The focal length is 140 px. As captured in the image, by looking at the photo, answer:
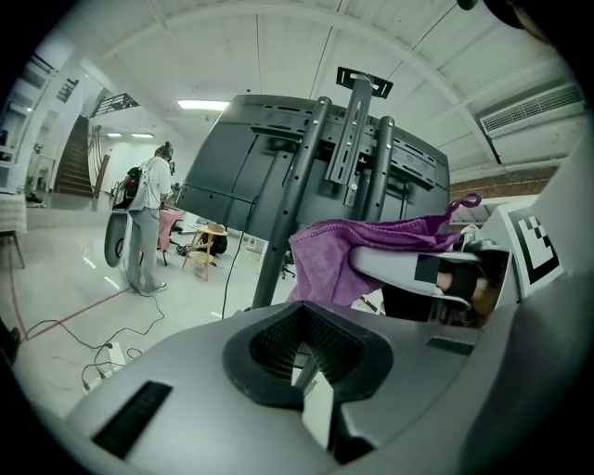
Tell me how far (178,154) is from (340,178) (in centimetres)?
470.7

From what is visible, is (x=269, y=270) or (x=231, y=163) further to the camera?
(x=231, y=163)

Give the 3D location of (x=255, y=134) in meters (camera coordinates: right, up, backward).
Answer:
(-0.179, 0.398, -0.490)

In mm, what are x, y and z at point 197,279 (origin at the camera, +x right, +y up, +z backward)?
(-1446, -665, -1670)

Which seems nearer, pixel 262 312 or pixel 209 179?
pixel 262 312

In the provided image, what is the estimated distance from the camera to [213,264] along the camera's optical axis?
2.31 metres

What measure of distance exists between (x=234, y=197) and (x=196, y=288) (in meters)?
1.73

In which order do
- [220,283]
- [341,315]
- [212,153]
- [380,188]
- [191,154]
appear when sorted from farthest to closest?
[191,154] > [220,283] > [212,153] > [380,188] > [341,315]

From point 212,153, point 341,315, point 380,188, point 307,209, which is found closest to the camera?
point 341,315

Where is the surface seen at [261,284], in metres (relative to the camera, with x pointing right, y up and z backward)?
(-0.098, -0.132, -0.340)

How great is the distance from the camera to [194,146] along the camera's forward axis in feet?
9.04

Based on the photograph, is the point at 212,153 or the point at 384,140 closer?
the point at 384,140

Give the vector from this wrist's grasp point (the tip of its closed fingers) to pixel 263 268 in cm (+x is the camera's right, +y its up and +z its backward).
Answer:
(-10.1, -3.7, -23.3)

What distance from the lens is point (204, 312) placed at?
3.836 ft

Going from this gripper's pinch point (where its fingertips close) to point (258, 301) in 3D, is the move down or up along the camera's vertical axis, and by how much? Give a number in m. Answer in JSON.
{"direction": "down", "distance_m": 0.126}

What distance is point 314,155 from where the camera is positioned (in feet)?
1.14

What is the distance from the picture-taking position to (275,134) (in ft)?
1.35

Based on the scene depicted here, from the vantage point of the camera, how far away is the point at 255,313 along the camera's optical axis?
0.08m

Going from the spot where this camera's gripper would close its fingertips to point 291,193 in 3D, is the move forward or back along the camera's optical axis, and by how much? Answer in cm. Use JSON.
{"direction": "forward", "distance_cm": 22.9}

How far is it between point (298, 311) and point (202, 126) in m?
3.80

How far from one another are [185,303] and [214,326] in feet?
5.67

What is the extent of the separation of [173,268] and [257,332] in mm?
2473

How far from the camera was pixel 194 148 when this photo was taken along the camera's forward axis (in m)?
2.76

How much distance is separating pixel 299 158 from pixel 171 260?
2648 millimetres

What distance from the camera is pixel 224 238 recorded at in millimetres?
2455

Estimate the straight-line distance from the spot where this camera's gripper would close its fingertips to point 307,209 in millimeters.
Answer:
338

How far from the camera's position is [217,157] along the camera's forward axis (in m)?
0.49
